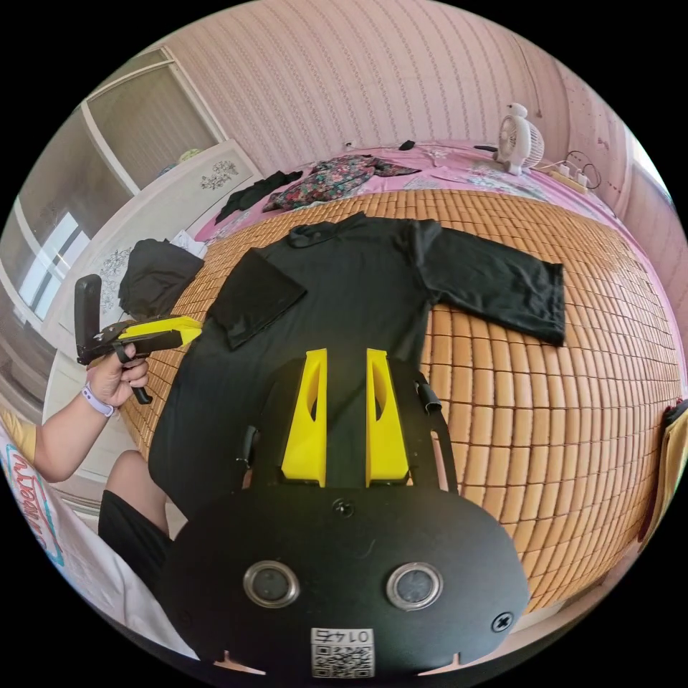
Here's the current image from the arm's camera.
Guess how far the black shirt @ [344, 301] is from the lens. Answer: The depth is 0.285 metres.
distance camera the spot at [411, 420] Answer: I'd say 0.073 metres.
When you look at this picture and think about how far things are from the camera, which would you say is nearer, the spot at [344, 251] or the spot at [204, 375]? Answer: the spot at [204, 375]
Can you see whether the spot at [304, 327] or the spot at [261, 191] is farther from the camera? Answer: I'd go with the spot at [261, 191].
